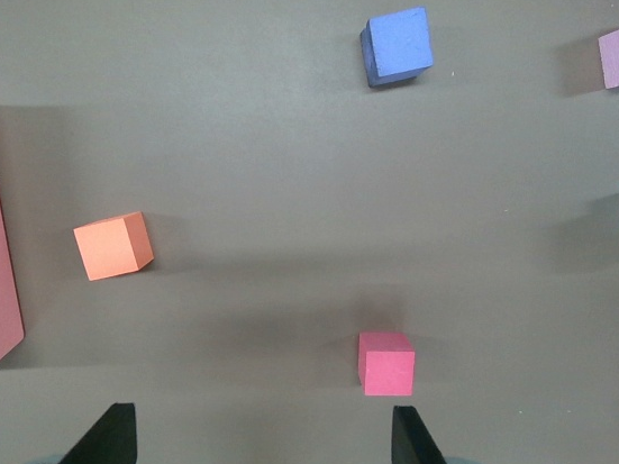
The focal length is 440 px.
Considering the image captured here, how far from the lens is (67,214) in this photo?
531 millimetres

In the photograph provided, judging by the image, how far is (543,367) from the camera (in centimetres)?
59.1

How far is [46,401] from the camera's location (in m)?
0.572

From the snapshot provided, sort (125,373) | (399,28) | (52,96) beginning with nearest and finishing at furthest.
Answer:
(399,28) → (52,96) → (125,373)

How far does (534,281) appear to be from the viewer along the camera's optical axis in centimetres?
57.0

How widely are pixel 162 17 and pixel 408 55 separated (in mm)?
280

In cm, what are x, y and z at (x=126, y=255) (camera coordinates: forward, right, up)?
(48.1, -20.6, -2.7)

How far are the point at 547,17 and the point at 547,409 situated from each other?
1.651 feet

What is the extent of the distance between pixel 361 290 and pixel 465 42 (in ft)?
1.048

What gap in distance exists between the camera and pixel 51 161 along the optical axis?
52.0 centimetres

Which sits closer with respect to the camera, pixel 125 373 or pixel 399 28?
pixel 399 28

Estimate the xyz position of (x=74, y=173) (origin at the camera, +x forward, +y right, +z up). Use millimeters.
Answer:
(524, -288, 71)

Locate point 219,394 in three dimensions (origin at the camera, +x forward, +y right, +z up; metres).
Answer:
(0.580, -0.123, -0.222)

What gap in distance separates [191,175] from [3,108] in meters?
0.235

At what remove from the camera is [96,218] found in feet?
1.751

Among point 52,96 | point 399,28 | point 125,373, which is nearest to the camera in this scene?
point 399,28

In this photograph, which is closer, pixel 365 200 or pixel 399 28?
pixel 399 28

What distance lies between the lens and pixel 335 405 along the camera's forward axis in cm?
58.9

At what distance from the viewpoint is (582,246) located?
1.853 feet

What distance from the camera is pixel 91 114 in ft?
1.683

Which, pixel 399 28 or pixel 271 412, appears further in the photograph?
pixel 271 412

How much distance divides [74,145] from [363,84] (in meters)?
0.353

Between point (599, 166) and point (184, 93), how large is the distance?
51.1 cm
